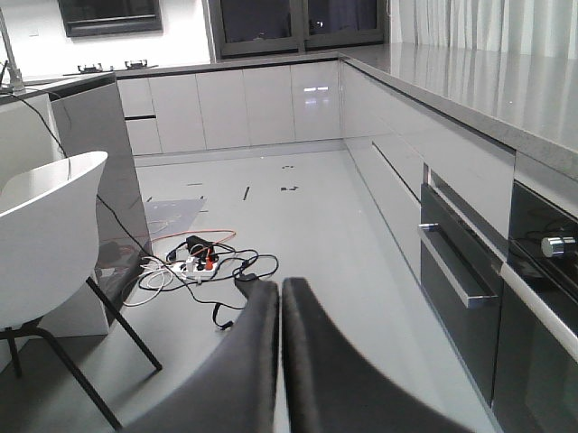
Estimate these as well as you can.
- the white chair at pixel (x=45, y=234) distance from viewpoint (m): 0.9
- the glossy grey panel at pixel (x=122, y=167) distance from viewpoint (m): 1.9
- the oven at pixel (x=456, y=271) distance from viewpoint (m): 1.2
